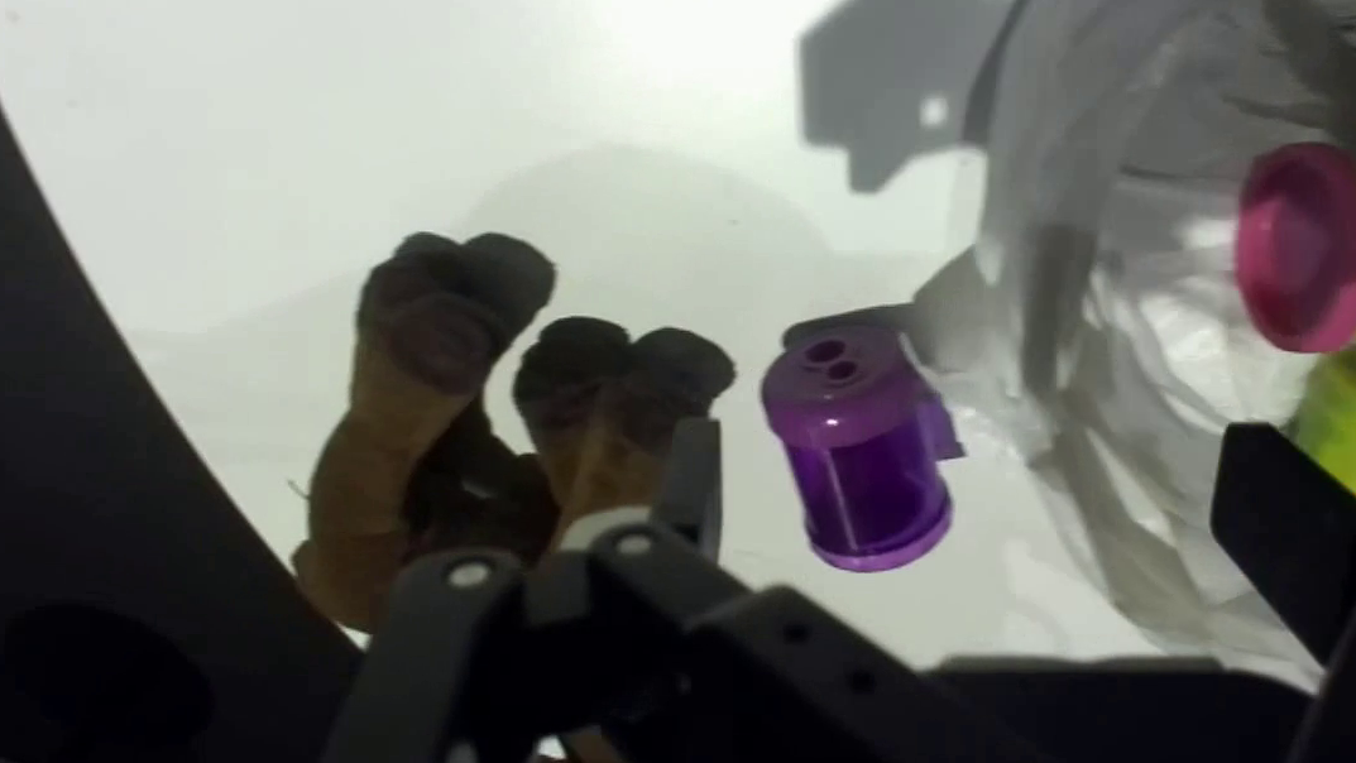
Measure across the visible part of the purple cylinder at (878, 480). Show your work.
Actual size ≈ 6.6 cm
Endpoints: (827, 332), (907, 562)
Apparent size = √((907 - 827)² + (562 - 332)²) = 244 px
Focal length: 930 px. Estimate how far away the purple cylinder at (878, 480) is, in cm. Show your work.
Distance from the camera = focal length × actual size / apparent size = 930 × 6.6 / 244 = 25.2 cm
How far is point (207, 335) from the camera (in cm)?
30.5
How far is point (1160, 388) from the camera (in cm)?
26.4
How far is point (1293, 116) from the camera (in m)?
0.229
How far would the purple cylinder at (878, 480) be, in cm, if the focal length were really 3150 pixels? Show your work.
Distance from the camera = focal length × actual size / apparent size = 3150 × 6.6 / 244 = 85.2 cm
